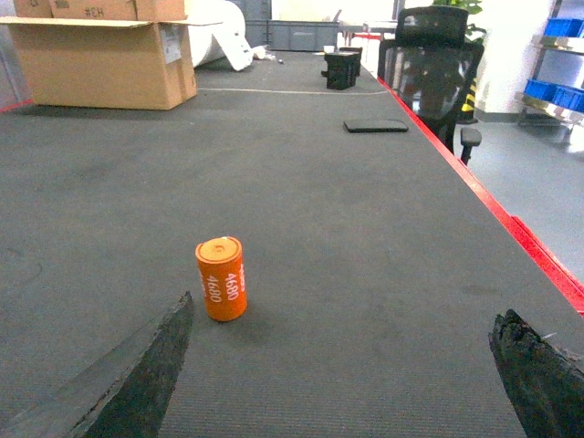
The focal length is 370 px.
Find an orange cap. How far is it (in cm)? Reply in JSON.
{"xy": [221, 278], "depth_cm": 35.0}
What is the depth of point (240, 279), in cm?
36.9
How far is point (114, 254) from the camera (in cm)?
48.4
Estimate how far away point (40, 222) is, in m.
0.554
